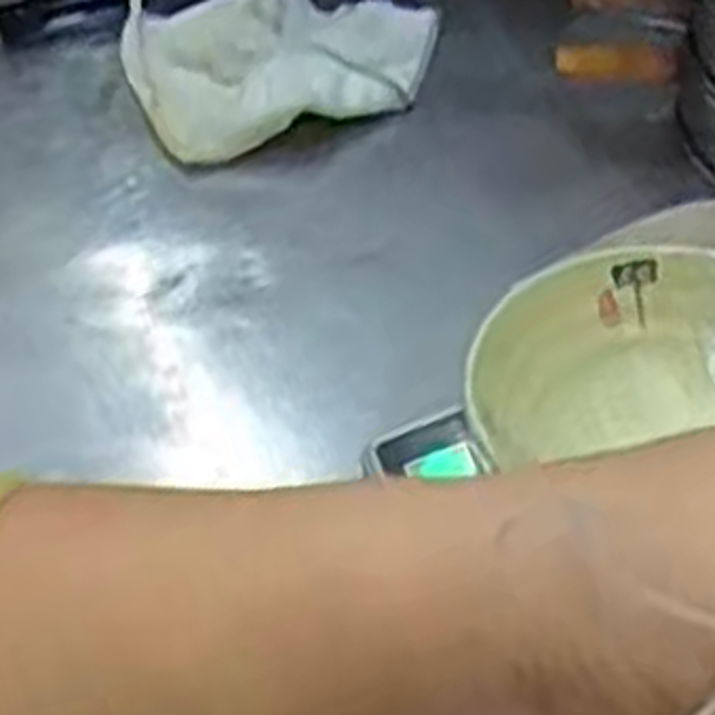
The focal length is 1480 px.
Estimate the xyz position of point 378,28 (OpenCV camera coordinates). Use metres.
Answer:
(0.015, -0.232, 1.030)

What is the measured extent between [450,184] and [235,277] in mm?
146

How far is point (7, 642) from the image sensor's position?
272 mm

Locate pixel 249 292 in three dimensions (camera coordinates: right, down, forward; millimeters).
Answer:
(-66, -41, 903)

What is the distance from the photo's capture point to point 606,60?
3.062 ft

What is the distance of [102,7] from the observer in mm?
1068

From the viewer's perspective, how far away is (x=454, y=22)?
3.395 ft

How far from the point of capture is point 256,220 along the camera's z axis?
921 mm

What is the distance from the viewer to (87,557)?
0.281 metres

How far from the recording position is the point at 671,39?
3.020 feet

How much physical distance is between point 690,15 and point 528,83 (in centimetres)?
10.8

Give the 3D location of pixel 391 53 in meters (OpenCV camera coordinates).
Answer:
(0.023, -0.210, 1.011)

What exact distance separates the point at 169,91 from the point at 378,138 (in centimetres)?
14.7

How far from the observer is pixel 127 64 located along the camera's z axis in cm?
102.6

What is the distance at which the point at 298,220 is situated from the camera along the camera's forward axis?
91.7 cm

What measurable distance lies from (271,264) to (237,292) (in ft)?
0.091
